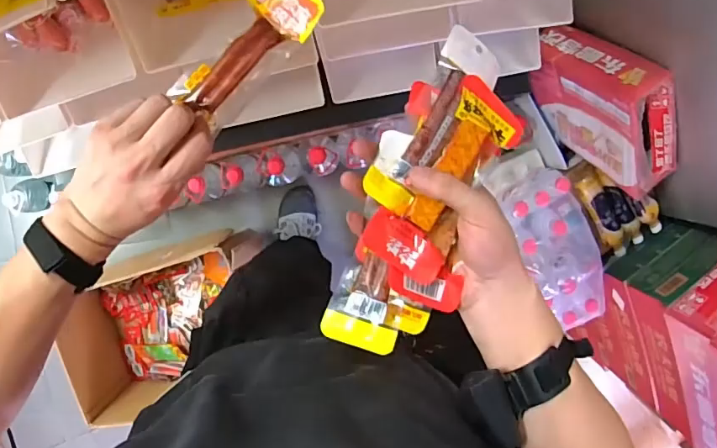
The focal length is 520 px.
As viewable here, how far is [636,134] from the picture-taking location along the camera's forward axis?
0.856 meters

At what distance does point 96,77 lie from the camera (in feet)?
2.013

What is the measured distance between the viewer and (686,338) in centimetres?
83.1

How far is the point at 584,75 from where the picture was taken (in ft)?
3.049

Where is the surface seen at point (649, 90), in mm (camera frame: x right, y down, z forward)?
(557, -240, 824)

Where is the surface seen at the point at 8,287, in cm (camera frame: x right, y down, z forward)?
(-26.2, 4.8, 32.3)

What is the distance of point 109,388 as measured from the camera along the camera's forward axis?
4.197ft

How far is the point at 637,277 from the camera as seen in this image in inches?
40.00

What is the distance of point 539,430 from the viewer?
1.274ft

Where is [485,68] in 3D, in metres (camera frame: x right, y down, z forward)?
(0.115, -0.131, 0.424)

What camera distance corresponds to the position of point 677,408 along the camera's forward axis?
101.6 cm

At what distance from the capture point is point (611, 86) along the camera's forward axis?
867 millimetres
